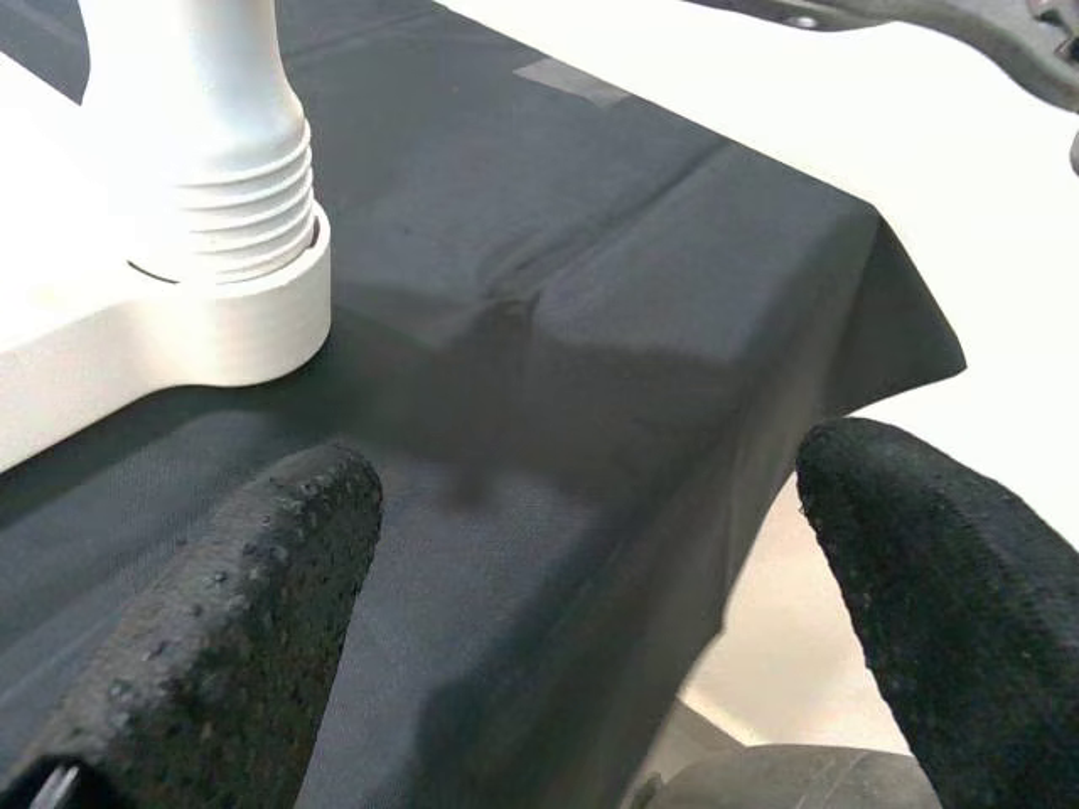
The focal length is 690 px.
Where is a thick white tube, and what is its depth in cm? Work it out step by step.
Position in the image: (196, 125)
Opposite edges: (87, 146), (308, 130)
Size in the image = sqrt((308 - 87)^2 + (146 - 130)^2) = 222 px
Real size ≈ 4.9 cm
Distance from the camera = focal length * real size / size in the image = 690 * 4.9 / 222 = 15.2 cm
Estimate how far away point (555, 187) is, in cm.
31.0
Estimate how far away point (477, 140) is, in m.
0.324
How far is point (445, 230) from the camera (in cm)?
27.4
